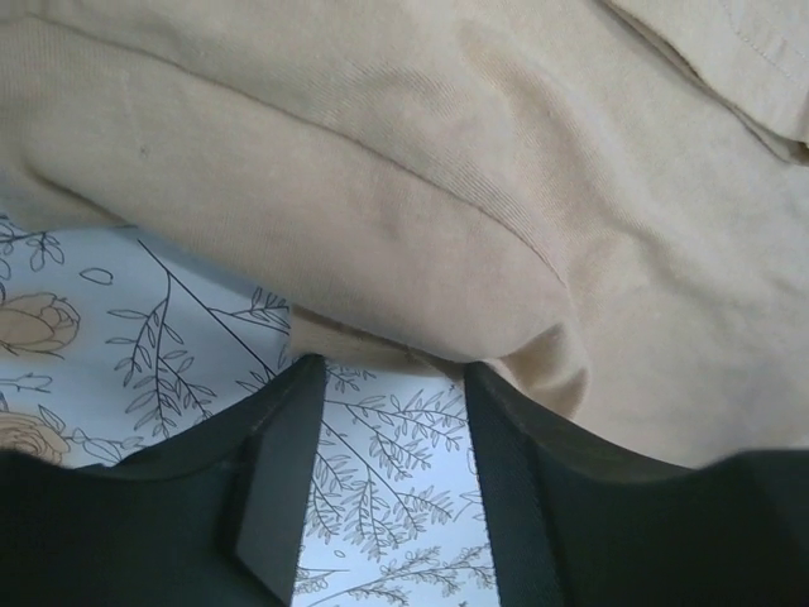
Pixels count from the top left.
Input: how far left-right is the tan cloth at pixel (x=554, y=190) relative to the hand
A rough figure will do. Reply in plain English.
Output: 5 cm to the right, roughly.
Input: Robot, how far forward along the tool axis is the tan cloth from your fingertips? A rough figure will do. Reply in plain English.
Output: Around 4 cm forward.
